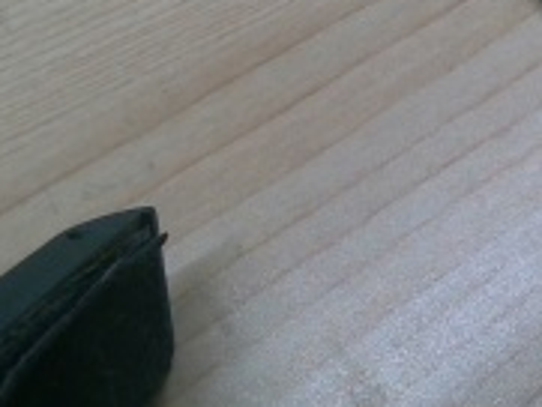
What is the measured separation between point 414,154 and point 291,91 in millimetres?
26

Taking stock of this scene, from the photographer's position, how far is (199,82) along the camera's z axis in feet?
0.415

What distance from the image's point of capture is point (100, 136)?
4.96 inches

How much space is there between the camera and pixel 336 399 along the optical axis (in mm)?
97

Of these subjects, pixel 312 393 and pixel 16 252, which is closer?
pixel 312 393

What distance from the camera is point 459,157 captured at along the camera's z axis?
0.357ft

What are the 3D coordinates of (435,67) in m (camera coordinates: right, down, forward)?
(0.031, -0.025, 0.118)

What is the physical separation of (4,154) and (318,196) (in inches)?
2.27

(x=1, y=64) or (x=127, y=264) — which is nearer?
(x=127, y=264)

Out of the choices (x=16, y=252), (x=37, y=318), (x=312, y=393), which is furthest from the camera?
(x=16, y=252)

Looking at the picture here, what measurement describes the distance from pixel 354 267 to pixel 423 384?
0.070 ft

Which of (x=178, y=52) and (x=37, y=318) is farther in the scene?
(x=178, y=52)

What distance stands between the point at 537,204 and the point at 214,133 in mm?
58

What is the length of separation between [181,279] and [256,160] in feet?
0.079

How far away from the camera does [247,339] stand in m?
0.104

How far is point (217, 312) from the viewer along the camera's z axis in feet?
0.350

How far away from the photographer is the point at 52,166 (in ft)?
0.410

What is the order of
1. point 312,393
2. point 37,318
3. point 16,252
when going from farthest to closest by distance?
point 16,252 > point 312,393 > point 37,318

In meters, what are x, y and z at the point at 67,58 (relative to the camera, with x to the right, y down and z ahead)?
(-0.038, -0.028, 0.135)

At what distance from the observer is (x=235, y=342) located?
104mm

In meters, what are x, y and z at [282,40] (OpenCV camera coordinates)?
(0.003, -0.031, 0.127)

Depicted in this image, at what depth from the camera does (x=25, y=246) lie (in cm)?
11.9
